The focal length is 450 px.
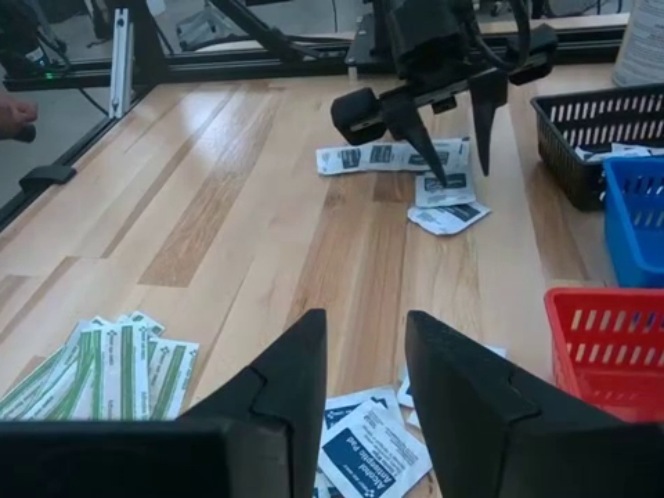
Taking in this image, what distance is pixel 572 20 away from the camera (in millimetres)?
624

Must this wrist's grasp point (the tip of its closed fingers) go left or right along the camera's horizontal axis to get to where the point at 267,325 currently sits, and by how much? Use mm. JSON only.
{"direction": "left", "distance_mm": 53}

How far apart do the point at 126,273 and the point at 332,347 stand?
193mm

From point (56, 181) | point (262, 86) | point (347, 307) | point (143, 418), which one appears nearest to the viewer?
point (143, 418)

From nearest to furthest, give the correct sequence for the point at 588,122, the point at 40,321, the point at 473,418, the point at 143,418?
the point at 473,418
the point at 143,418
the point at 40,321
the point at 588,122

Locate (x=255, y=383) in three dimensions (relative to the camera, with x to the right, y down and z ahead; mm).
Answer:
(-12, 21, 68)

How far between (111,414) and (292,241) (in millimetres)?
181

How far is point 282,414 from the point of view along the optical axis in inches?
2.35

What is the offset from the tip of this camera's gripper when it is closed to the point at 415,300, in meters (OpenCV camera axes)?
(0.049, 0.017, 0.203)

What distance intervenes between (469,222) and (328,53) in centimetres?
38.8

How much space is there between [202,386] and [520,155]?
0.346 meters

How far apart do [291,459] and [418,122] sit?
34.3 centimetres

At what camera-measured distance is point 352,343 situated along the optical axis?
0.958 feet

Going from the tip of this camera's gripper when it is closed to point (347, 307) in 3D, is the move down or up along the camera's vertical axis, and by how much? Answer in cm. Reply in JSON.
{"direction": "down", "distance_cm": 2.3}

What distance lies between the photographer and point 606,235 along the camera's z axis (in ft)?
1.053

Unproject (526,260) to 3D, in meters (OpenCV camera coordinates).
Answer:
(0.141, 0.009, 0.328)

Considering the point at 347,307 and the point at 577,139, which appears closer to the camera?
the point at 347,307

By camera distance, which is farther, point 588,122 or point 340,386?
point 588,122

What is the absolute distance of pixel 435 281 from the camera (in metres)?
0.323

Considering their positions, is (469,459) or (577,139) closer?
(469,459)

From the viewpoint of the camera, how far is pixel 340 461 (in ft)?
0.757

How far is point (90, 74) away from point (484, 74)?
0.610 m

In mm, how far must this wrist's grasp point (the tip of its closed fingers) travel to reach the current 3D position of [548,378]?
197

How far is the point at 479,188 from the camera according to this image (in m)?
0.396

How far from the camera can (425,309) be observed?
1.005 ft

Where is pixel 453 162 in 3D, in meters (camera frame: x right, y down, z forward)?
(0.115, -0.082, 0.429)

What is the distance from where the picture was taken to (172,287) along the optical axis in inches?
13.84
